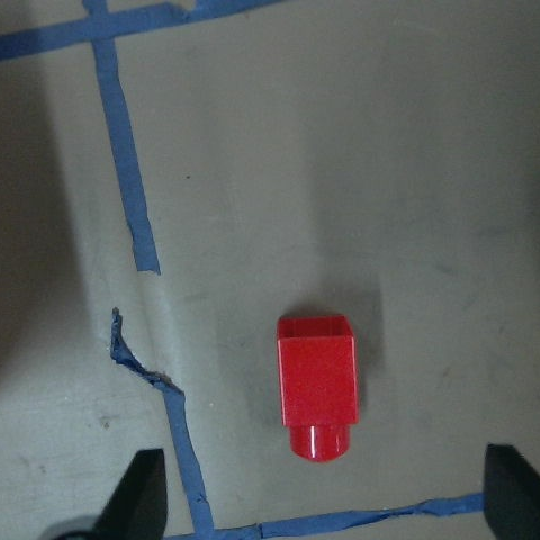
From the tips of the fingers, how far is it to the red block at (317, 353)? Tell me briefly. -> Distance is 54mm.
